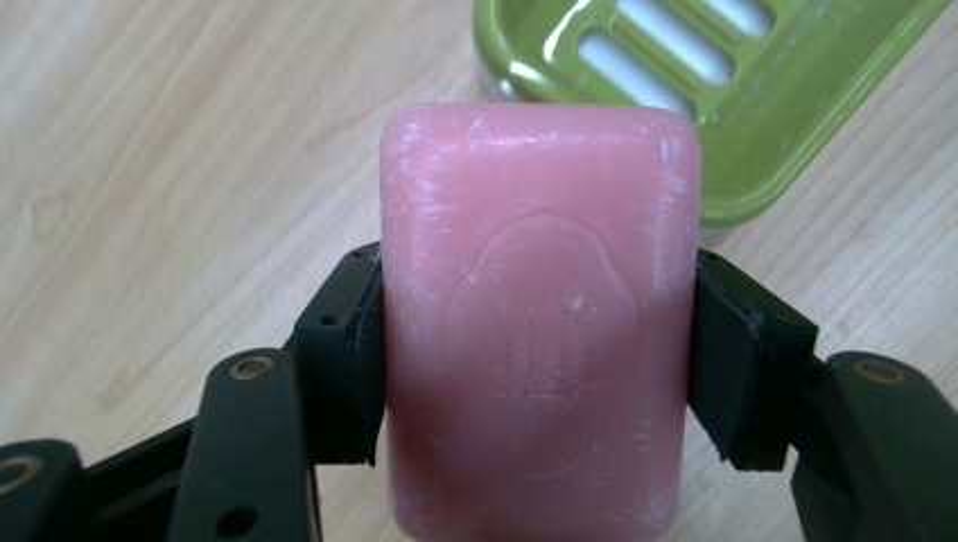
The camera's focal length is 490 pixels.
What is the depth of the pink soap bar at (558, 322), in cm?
7.6
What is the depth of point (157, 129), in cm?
16.9
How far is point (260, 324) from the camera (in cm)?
16.8
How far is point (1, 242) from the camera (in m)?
0.174
